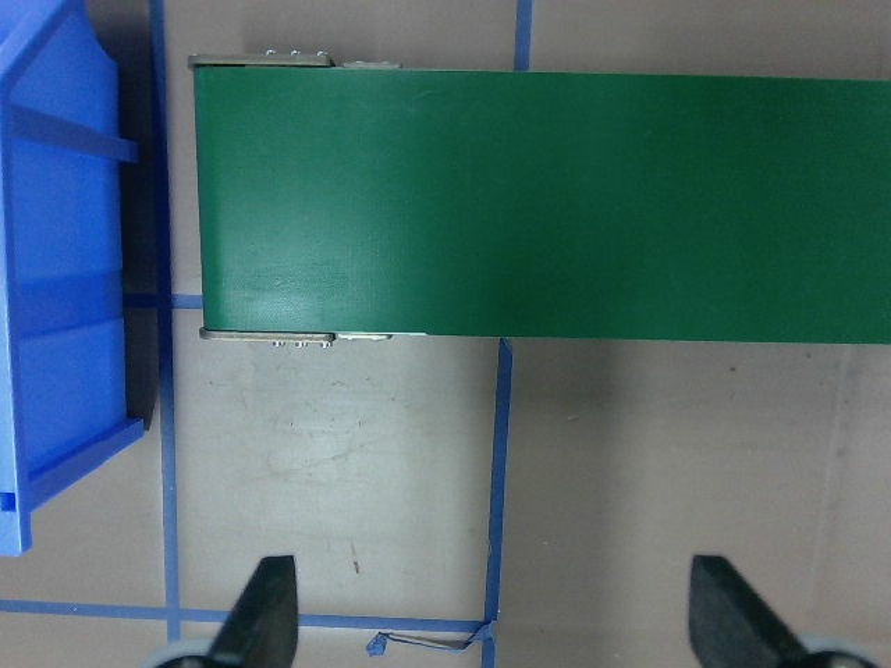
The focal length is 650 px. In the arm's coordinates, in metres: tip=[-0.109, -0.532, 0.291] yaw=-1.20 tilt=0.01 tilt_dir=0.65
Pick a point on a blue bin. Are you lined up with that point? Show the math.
Blue bin: pixel (63, 404)
Spot straight below the gripper: (470, 371)
Gap right in the image ≈ -0.242 m
Gap up in the image ≈ 0.000 m
Image right, in the arm's axes = (cos(yaw), sin(yaw)) = (cos(-1.20), sin(-1.20)) = (0.362, -0.932)
Image up, in the arm's axes = (-sin(yaw), cos(yaw)) = (0.932, 0.362)
Move = gap right * image right + gap up * image up = -0.242 * (0.362, -0.932) + 0.000 * (0.932, 0.362) = (-0.088, 0.226) m
Goal = tip + move = (-0.109, -0.532) + (-0.088, 0.226) = (-0.197, -0.306) m
Distance to move = sqrt((-0.088)^2 + 0.226^2) = 0.243 m
Lined up (within 0.02 m)? 0.243 >= 0.02, so no
